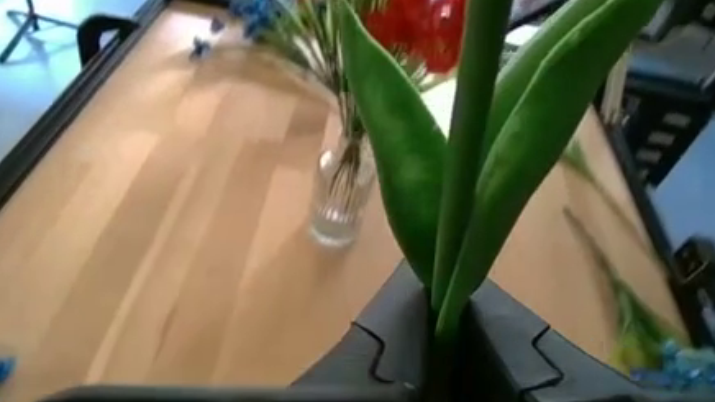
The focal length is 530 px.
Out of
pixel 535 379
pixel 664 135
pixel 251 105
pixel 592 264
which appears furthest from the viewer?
pixel 664 135

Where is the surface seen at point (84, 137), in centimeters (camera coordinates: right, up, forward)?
(-30.6, 7.2, 60.2)

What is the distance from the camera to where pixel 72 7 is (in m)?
2.341

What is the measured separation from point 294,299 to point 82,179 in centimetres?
26.0

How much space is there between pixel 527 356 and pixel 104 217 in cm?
53.4

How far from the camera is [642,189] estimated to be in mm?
718

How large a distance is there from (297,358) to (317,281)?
85 mm

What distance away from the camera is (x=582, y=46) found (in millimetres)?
89

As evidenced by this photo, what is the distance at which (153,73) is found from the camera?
2.319ft

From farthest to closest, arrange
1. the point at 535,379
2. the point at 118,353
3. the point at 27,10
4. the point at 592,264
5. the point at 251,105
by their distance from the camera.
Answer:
the point at 27,10 > the point at 251,105 > the point at 592,264 > the point at 118,353 > the point at 535,379

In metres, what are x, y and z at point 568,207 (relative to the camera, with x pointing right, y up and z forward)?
(0.270, -0.008, 0.671)

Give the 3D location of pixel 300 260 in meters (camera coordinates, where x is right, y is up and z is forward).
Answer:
(-0.056, -0.059, 0.534)

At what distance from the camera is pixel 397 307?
0.269 feet

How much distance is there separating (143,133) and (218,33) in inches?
9.98

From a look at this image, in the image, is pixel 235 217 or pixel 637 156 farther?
pixel 637 156

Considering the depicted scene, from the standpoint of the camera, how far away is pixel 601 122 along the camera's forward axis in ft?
2.748

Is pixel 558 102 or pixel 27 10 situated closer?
pixel 558 102

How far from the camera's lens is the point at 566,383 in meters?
0.060

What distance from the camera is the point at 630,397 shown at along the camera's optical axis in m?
0.035

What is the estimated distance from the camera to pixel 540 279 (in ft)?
1.886

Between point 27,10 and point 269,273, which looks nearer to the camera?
point 269,273

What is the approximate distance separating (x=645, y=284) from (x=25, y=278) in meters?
0.633
